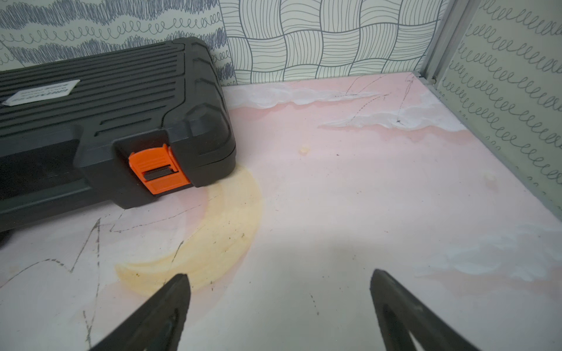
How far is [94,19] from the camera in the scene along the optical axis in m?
0.34

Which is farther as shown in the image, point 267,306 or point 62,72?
point 62,72

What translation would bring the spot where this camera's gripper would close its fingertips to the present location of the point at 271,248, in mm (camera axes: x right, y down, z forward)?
(-7, 15, 84)

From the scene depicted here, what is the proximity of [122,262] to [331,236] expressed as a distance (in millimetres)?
193

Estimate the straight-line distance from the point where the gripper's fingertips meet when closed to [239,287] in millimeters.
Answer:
82

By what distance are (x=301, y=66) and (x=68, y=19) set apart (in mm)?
415

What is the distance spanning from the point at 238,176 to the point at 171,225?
84 mm

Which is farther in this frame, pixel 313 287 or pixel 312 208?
pixel 312 208

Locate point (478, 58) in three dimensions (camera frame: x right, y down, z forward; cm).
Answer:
(32.6, -17.2, 32.0)

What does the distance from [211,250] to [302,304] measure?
9.1cm

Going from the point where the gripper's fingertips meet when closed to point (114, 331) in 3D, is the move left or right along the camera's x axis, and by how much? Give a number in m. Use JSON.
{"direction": "left", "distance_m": 0.052}

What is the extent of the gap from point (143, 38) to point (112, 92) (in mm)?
201

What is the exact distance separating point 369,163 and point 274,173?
0.11 metres

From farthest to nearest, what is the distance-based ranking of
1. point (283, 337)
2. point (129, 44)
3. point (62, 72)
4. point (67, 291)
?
point (129, 44) → point (62, 72) → point (67, 291) → point (283, 337)

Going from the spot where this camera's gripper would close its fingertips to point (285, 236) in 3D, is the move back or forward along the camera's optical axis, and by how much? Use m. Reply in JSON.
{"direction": "forward", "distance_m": 0.090}

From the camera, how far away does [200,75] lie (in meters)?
0.24

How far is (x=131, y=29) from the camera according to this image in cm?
34.9

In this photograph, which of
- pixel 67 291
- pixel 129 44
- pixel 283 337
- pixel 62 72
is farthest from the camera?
pixel 129 44

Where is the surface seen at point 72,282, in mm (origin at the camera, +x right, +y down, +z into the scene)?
(-180, 91, 172)

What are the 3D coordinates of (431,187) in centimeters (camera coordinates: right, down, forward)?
(16.3, 1.6, 21.0)

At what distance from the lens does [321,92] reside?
1.129ft

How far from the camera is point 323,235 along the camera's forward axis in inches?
7.23

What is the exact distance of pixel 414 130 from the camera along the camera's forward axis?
268 mm

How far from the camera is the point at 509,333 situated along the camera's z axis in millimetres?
133

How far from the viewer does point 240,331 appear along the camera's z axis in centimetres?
14.2

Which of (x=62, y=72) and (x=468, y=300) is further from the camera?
(x=62, y=72)

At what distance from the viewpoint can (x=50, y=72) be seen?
27.9cm
